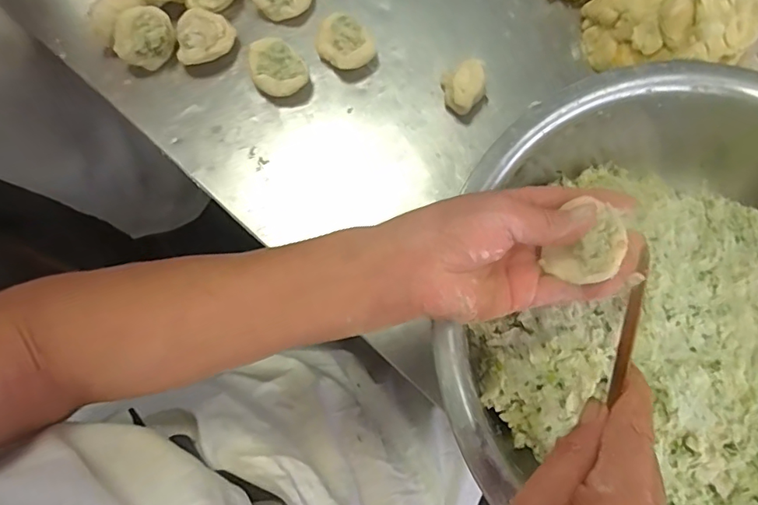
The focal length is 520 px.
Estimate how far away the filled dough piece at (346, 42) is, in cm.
48.8
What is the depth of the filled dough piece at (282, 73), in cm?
47.8
